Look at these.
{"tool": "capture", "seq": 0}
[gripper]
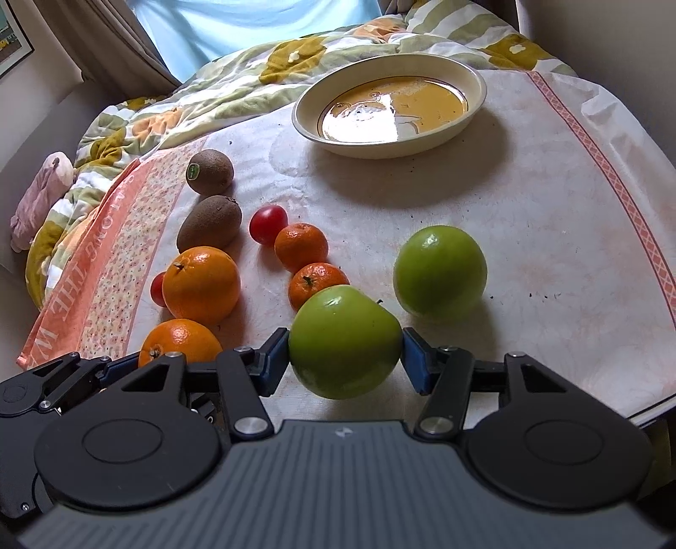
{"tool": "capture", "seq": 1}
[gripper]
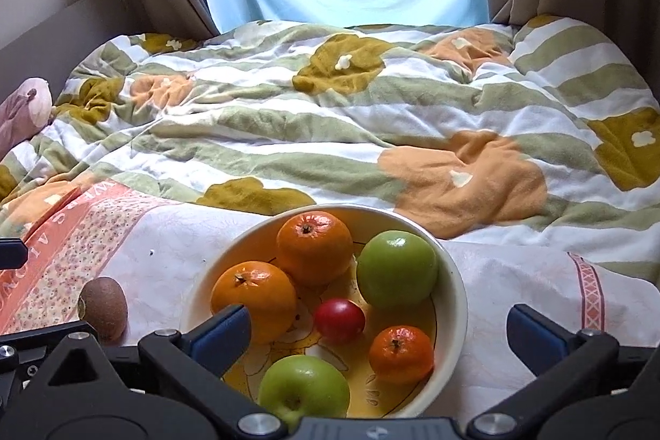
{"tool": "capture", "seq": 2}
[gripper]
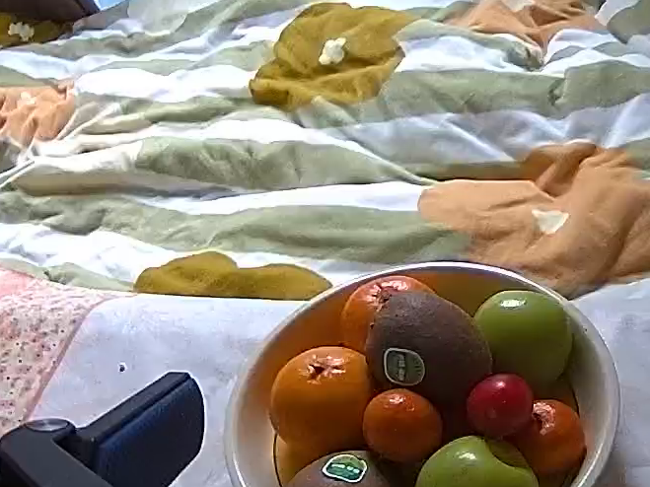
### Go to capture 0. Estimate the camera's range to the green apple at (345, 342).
About 0.116 m.

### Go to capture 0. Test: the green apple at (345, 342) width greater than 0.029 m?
Yes.

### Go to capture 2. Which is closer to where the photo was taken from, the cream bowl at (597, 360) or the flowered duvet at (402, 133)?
I'd say the cream bowl.

